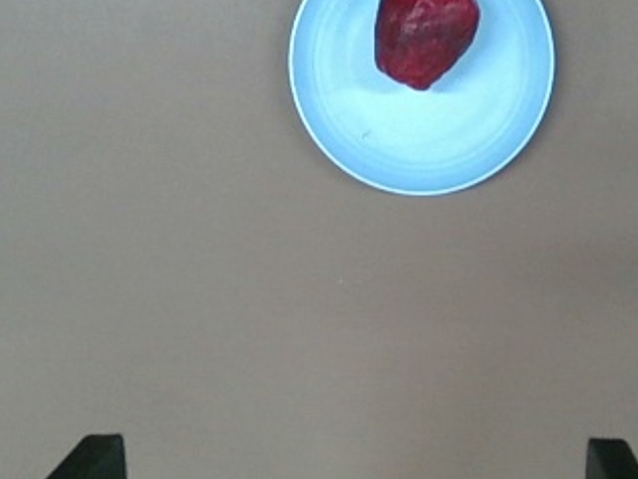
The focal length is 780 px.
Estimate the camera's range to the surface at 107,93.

Approximately 648 mm.

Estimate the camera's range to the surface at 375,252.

Approximately 644 mm.

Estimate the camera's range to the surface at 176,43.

Approximately 627 mm.

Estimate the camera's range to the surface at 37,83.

Approximately 656 mm.

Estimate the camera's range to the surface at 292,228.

Approximately 651 mm.

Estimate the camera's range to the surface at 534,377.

Approximately 649 mm.

